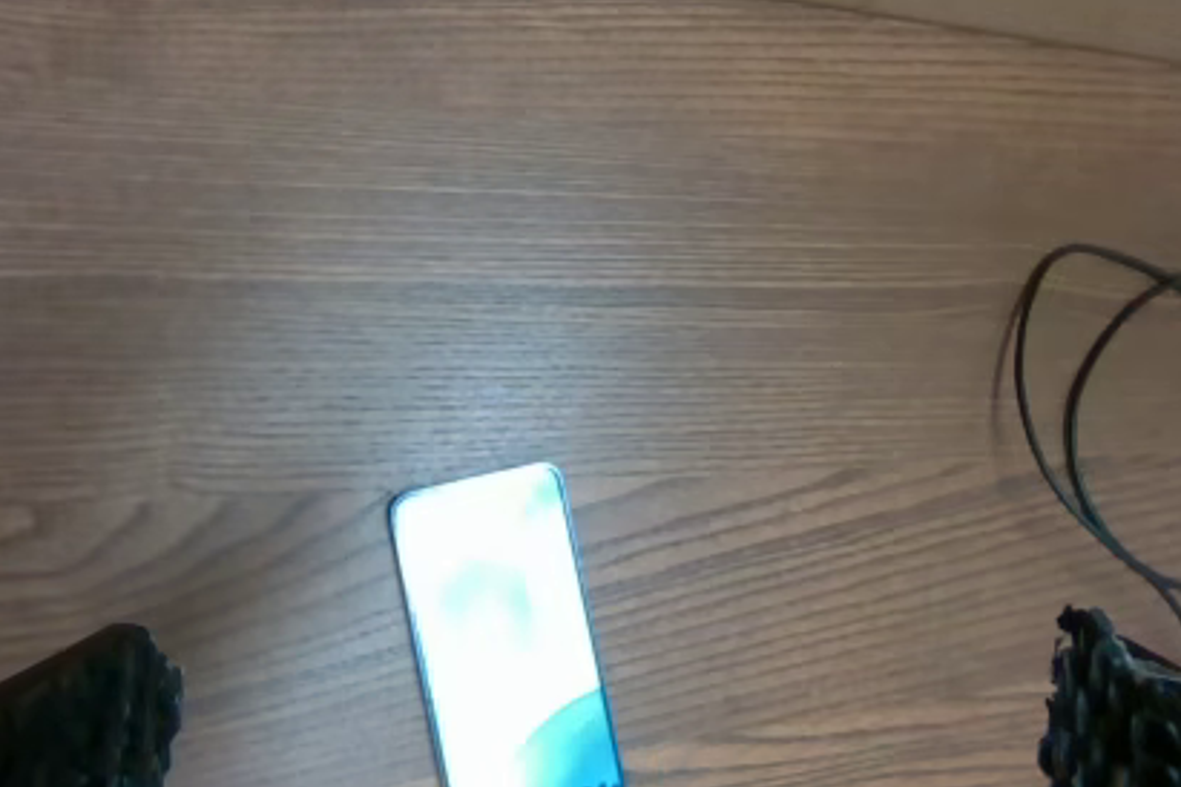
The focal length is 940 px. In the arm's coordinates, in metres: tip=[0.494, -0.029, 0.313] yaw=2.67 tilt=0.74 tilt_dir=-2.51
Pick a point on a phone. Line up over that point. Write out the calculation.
Phone: at (487, 555)
Going straight down, the gripper lands at: (323, 555)
Offset right in the image ≈ 0.068 m
Offset up in the image ≈ 0.000 m
Image right, in the arm's axes = (cos(yaw), sin(yaw)) = (cos(2.67), sin(2.67)) = (-0.891, 0.454)
Image up, in the arm's axes = (-sin(yaw), cos(yaw)) = (-0.454, -0.891)
Move = offset right * image right + offset up * image up = 0.068 * (-0.891, 0.454) + 0.000 * (-0.454, -0.891) = (-0.061, 0.031) m
Target = tip + move = (0.494, -0.029) + (-0.061, 0.031) = (0.433, 0.002) m
Distance to move = sqrt((-0.061)^2 + 0.031^2) = 0.068 m
Lined up to begin with (within 0.02 m)? 0.068 >= 0.02, so no
